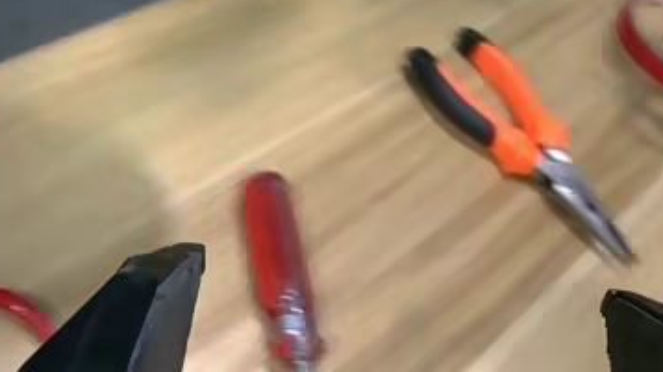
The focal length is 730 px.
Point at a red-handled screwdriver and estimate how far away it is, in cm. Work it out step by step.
Pixel: (273, 230)
Opposite edges: (271, 346), (316, 337)
Size in the image = √((316 − 271)² + (346 − 337)²) = 46 px
Actual size ≈ 1.9 cm
Depth = focal length × actual size ÷ size in the image = 730 × 1.9 ÷ 46 = 30.2 cm
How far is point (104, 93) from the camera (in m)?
0.35
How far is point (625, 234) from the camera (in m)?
0.39
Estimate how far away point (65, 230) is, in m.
0.31
